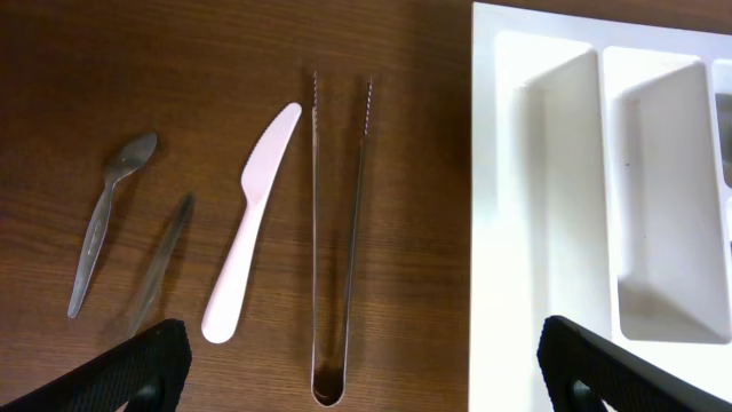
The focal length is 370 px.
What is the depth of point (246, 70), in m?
0.277
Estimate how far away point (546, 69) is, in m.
0.277
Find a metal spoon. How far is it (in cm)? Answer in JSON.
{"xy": [133, 156], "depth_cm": 25.6}
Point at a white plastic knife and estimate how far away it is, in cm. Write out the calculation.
Position in the image: (263, 164)
Opposite edges: (211, 341), (281, 111)
Size in the image = √((281 - 211)² + (341 - 111)²) = 240 px
Real size ≈ 16.4 cm
Depth = focal length · real size / size in the image = 370 · 16.4 / 240 = 25.3 cm
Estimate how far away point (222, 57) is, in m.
0.277
